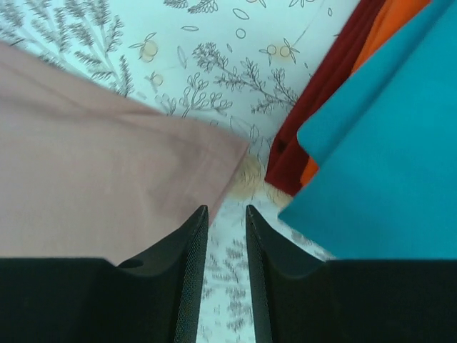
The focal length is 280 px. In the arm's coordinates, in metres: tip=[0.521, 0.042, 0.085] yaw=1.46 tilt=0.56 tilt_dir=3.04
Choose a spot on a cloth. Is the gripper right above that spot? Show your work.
Cloth: pixel (378, 201)
Spot straight below the gripper: (227, 172)
Gap right in the image ~ 0.078 m
Gap up in the image ~ 0.008 m, after correcting for the viewing angle (in raw pixels, the point is below the landing spot)
Image right, in the arm's axes = (cos(yaw), sin(yaw)) = (cos(1.46), sin(1.46)) = (0.111, 0.994)
Image up, in the arm's axes = (-sin(yaw), cos(yaw)) = (-0.994, 0.111)
Move = gap right * image right + gap up * image up = 0.078 * (0.111, 0.994) + 0.008 * (-0.994, 0.111) = (0.001, 0.078) m
New position = tip + move = (0.521, 0.042) + (0.001, 0.078) = (0.522, 0.120) m
Distance to move = sqrt(0.001**2 + 0.078**2) = 0.078 m
Lined up (within 0.02 m)? 0.078 >= 0.02, so no
